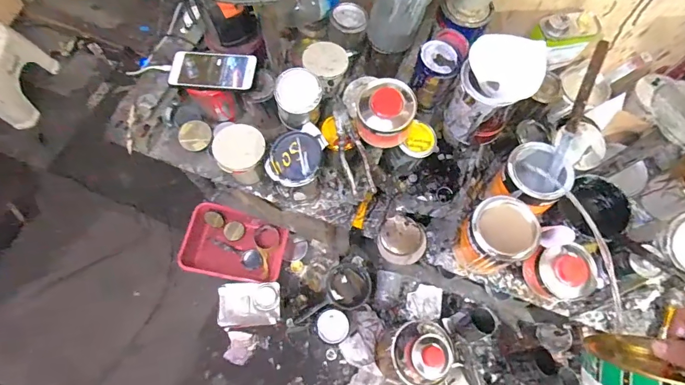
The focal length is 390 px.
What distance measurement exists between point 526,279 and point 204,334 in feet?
3.191

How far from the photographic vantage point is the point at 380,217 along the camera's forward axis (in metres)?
0.770

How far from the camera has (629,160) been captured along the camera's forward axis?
2.141ft

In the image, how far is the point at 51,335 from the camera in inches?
52.12

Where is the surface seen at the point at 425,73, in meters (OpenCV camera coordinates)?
(0.138, -0.198, 0.655)

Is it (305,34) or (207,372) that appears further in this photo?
(207,372)

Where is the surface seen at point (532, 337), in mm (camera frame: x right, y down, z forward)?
(597, 456, 1239)

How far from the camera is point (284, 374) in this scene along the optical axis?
121.4 centimetres

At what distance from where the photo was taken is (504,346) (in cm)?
124.7

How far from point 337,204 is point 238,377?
0.767 m

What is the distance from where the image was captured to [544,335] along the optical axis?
119.2 cm

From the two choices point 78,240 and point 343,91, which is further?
point 78,240

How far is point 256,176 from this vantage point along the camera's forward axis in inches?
30.80

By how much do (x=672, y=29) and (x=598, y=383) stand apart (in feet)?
2.273

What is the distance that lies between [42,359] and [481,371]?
1.385 meters

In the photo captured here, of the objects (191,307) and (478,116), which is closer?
(478,116)

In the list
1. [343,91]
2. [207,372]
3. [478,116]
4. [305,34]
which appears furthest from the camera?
[207,372]

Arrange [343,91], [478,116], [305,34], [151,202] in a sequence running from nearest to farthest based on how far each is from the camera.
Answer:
[478,116] → [343,91] → [305,34] → [151,202]

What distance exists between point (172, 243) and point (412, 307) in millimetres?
873

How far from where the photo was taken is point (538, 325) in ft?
3.914

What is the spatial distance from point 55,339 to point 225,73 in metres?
1.184

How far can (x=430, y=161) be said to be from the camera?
82.7cm

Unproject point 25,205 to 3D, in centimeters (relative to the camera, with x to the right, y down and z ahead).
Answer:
(-114.5, 4.6, 142.7)
